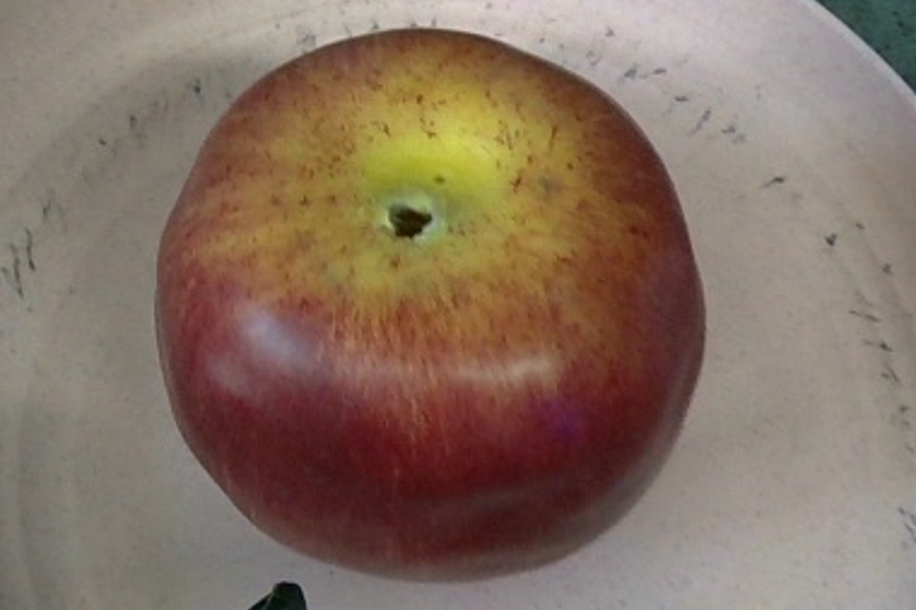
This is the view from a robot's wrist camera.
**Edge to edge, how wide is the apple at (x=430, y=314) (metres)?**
Roughly 0.072m

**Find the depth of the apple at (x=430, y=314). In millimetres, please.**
Roughly 113mm

